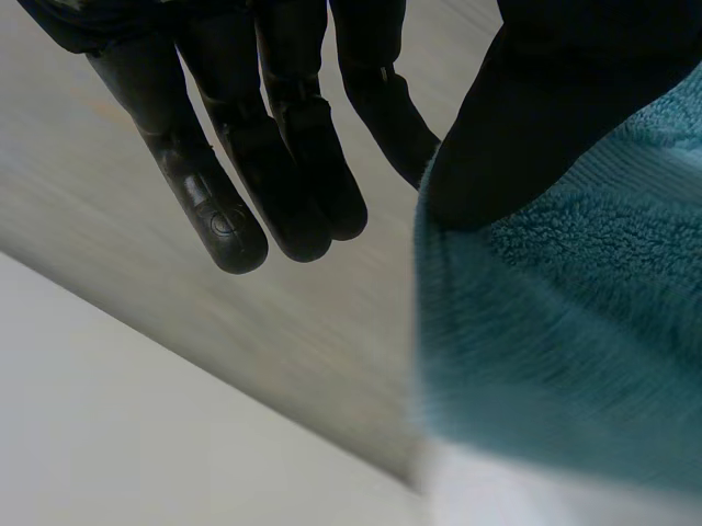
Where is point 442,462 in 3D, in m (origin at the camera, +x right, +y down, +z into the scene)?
(0.121, 0.264, 0.575)

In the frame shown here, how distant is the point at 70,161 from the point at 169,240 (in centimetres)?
15.3

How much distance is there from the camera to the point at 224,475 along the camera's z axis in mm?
421

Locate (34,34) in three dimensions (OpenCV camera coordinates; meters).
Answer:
(-0.379, -0.278, 0.511)

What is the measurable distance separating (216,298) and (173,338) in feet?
0.255

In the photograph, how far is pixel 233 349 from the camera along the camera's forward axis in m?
0.573

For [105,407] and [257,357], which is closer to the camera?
[105,407]

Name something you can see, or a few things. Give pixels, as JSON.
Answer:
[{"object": "towel", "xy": [570, 329]}]

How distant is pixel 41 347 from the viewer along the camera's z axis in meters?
0.431

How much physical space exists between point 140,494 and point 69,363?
166 millimetres

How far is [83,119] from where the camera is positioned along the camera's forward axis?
525mm

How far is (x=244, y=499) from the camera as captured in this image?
1.335ft

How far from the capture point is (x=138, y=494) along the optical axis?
35.2cm

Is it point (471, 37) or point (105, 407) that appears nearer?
point (105, 407)

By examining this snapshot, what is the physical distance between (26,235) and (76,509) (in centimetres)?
37.8

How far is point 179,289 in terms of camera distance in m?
0.559

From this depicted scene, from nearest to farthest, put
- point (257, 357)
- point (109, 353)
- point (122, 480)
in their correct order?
1. point (122, 480)
2. point (109, 353)
3. point (257, 357)

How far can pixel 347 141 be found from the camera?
542 mm
